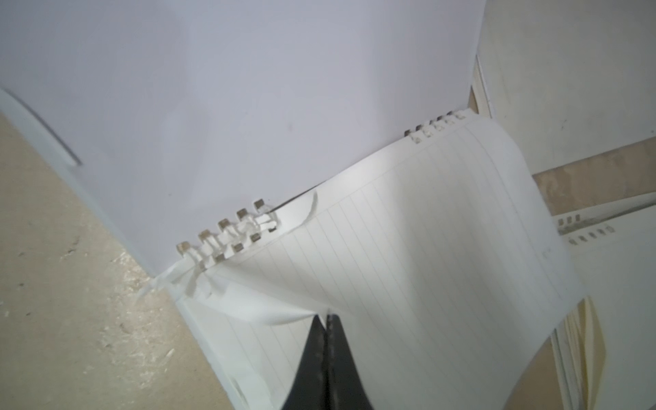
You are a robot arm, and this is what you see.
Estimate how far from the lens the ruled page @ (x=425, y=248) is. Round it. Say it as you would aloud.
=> Fourteen centimetres.
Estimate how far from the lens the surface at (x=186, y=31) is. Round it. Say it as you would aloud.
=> Nine centimetres.
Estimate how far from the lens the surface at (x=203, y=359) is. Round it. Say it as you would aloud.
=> Thirteen centimetres.
